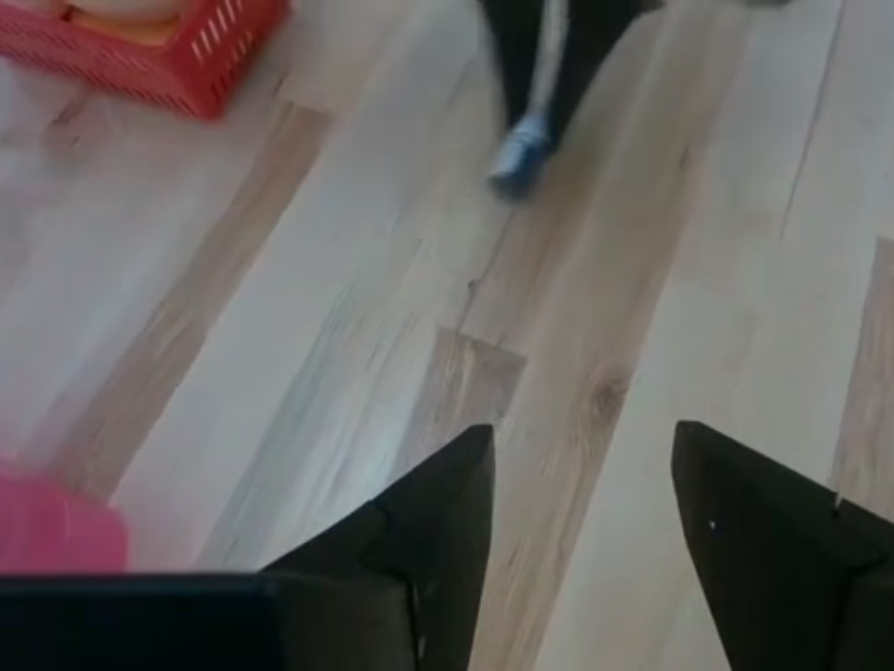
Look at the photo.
To get my fingers lined up with the red basket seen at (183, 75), which way and how far do I move sideways?
Left 0.167 metres

How far must the end effector move forward until its tips are level with the red basket?
0.190 metres

wrist view, how much up or down to line the jaws with the red basket?
Up 0.076 metres

